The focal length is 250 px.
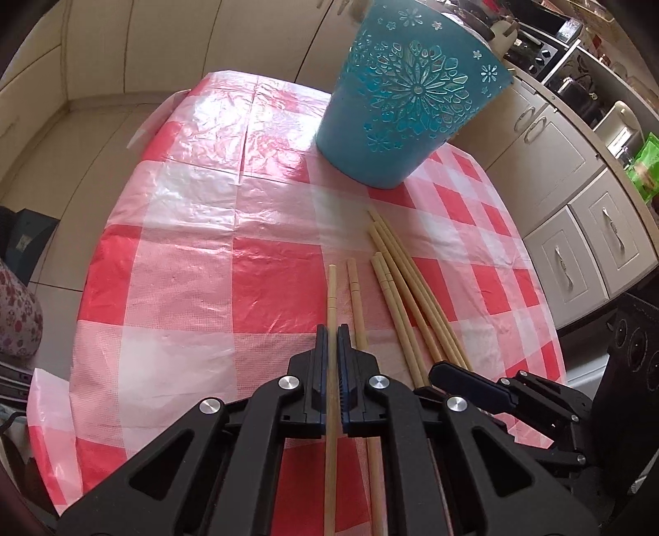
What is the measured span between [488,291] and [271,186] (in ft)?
0.744

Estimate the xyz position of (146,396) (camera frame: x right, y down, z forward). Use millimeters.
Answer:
(-78, 55, 78)

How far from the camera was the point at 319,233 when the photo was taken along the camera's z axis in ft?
0.547

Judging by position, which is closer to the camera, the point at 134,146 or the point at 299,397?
the point at 299,397

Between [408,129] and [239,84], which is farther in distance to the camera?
[239,84]

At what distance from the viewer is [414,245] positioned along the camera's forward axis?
205 mm

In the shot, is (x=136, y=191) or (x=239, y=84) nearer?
(x=136, y=191)

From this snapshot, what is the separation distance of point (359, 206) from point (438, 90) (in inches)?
4.35

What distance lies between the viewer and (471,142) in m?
0.882

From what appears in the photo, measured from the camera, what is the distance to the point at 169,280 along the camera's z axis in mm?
109

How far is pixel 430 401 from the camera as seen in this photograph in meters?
0.072

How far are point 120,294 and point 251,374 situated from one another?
0.251 ft

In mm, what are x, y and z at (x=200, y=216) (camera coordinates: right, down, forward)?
(-75, -31, 134)

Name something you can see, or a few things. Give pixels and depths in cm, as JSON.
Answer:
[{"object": "chopsticks", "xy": [406, 288], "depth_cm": 17.1}, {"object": "holder", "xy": [406, 91], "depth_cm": 13.6}]

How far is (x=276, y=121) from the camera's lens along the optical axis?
212mm

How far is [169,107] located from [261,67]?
2.256 feet

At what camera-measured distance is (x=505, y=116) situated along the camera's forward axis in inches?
27.40

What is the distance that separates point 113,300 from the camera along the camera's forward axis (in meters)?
0.090
